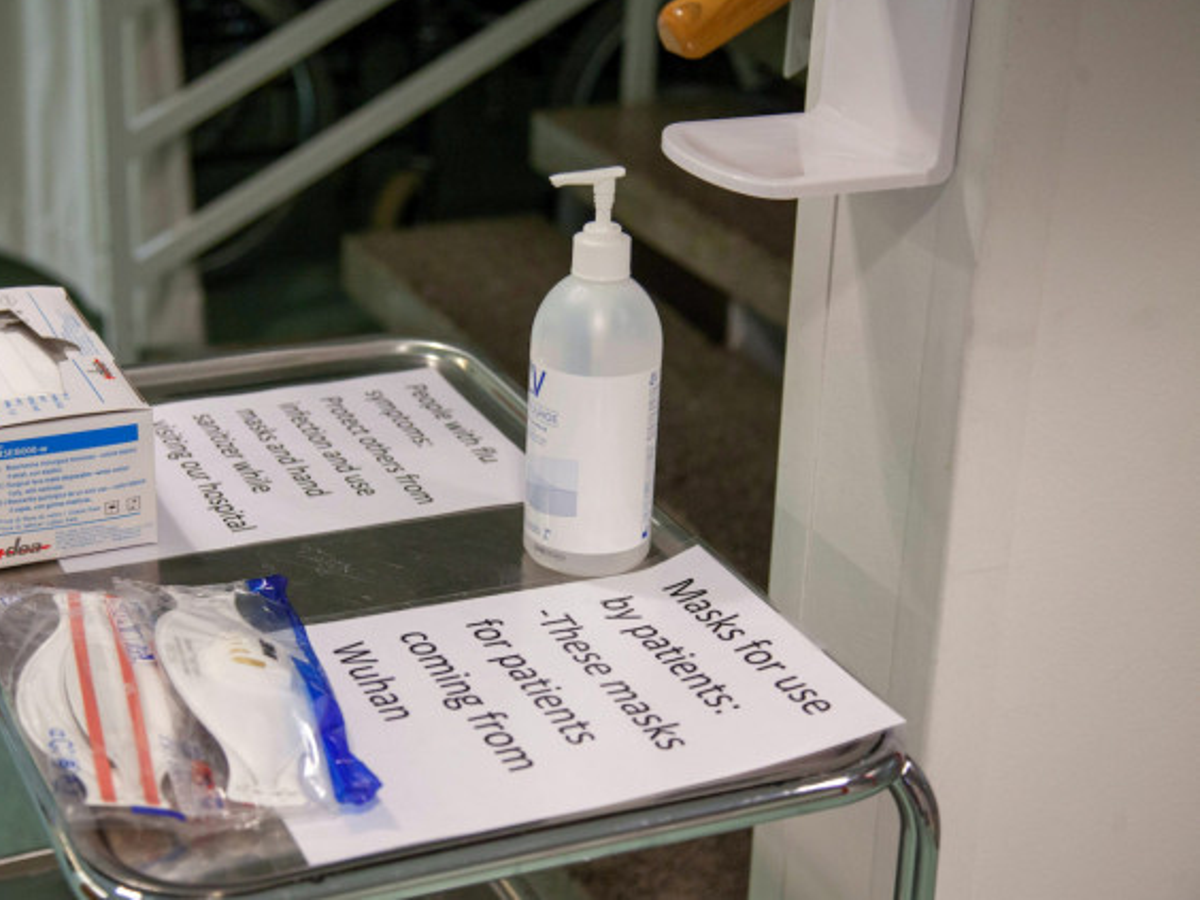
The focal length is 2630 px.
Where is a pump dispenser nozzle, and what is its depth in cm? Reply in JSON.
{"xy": [601, 230], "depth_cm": 141.5}
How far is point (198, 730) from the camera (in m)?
1.300
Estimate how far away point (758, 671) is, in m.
1.390
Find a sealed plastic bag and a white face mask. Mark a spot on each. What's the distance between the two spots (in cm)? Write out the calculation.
Sealed plastic bag: pixel (175, 701), depth: about 131.9 cm
White face mask: pixel (101, 705), depth: about 130.6 cm
Difference in the image plane: about 3.6 cm
Depth difference = 131.9 - 130.6 = 1.3 cm
Total distance = sqrt(difference in the image plane^2 + depth difference^2) = sqrt(3.6^2 + 1.3^2) = 3.8 cm
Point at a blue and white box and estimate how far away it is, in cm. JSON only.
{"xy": [26, 426], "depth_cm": 142.7}
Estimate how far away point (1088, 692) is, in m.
1.584
